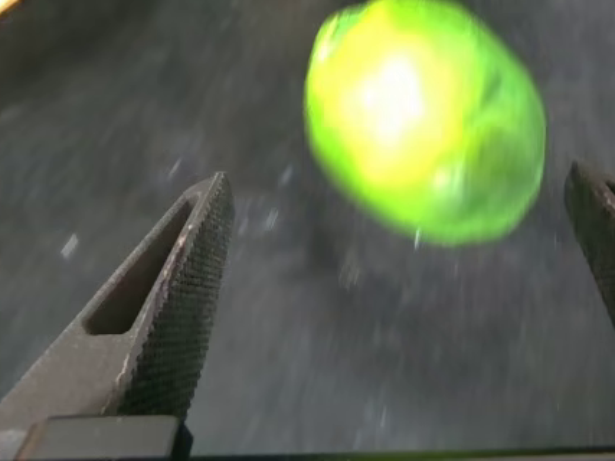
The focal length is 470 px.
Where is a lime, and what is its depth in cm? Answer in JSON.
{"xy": [424, 114], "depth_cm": 11.8}
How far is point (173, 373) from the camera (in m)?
0.086
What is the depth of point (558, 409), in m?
0.205
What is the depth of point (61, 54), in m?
0.156
